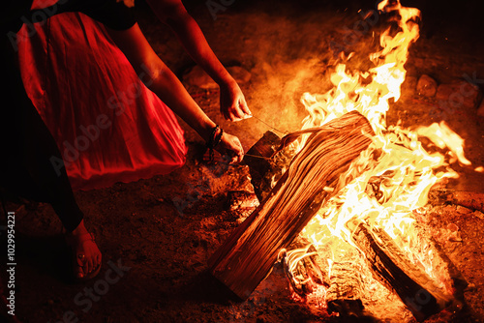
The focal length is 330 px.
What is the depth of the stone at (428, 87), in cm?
413.7
